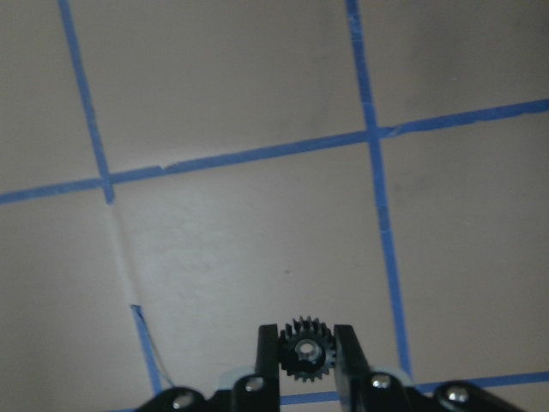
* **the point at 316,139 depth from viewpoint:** 345mm
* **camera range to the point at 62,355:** 408mm
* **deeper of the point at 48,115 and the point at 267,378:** the point at 48,115
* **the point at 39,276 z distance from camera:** 394mm
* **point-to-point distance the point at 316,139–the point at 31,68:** 265mm
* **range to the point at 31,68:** 356mm
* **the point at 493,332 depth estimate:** 361mm
